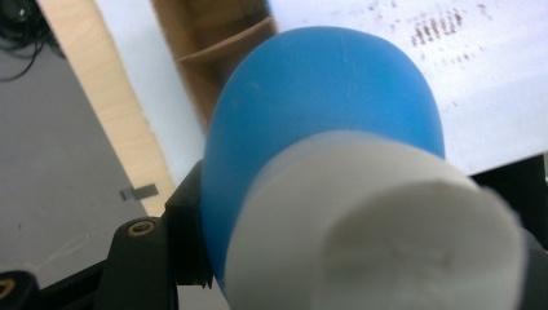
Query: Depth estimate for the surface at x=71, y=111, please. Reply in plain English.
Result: The surface at x=71, y=111 has a depth from the camera of 112.4 cm.
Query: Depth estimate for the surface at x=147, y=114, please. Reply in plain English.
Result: The surface at x=147, y=114 has a depth from the camera of 44.8 cm.
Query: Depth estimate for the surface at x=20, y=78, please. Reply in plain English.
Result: The surface at x=20, y=78 has a depth from the camera of 110.1 cm.
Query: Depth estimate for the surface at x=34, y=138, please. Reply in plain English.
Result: The surface at x=34, y=138 has a depth from the camera of 115.9 cm.
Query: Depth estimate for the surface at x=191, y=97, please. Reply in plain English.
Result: The surface at x=191, y=97 has a depth from the camera of 26.6 cm.
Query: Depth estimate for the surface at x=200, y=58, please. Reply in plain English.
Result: The surface at x=200, y=58 has a depth from the camera of 28.2 cm.
